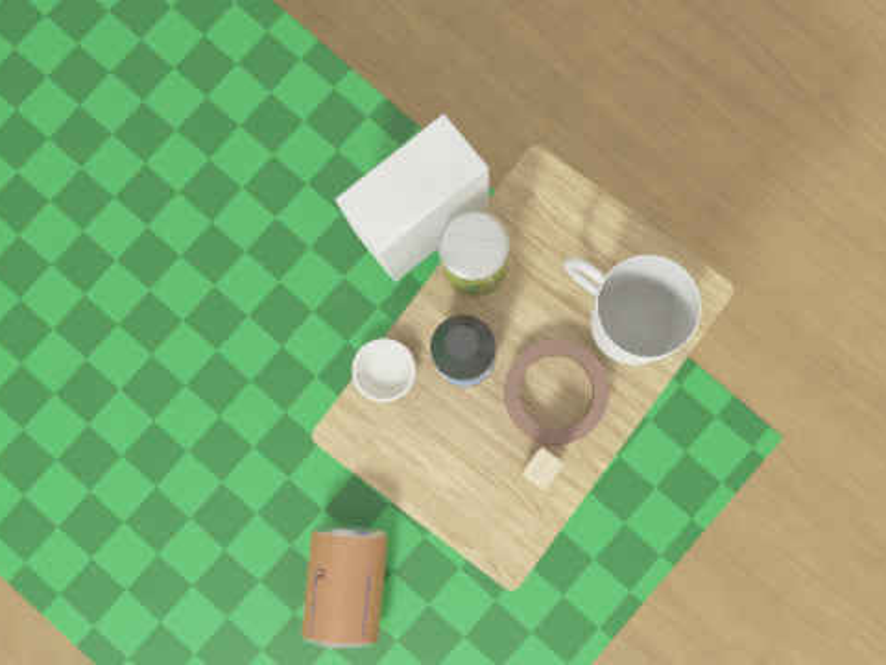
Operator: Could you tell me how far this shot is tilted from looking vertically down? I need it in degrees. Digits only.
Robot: 7
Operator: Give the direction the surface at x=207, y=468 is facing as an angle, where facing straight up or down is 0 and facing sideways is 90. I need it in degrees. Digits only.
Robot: 0
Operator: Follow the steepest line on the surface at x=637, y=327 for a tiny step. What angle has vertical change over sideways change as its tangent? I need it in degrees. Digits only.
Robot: 0
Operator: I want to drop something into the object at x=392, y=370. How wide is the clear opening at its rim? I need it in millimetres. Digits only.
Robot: 58
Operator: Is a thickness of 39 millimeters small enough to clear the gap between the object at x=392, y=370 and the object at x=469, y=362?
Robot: no
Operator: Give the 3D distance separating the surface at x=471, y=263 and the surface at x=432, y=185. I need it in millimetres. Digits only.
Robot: 84
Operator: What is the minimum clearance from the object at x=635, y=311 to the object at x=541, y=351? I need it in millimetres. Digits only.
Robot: 10
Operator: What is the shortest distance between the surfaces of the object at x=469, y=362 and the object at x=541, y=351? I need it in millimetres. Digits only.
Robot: 15
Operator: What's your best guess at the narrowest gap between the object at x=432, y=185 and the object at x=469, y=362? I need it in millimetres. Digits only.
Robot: 75
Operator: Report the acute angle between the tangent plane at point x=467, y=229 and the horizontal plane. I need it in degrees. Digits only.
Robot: 0
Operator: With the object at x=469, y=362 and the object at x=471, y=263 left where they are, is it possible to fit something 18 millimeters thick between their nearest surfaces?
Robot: yes
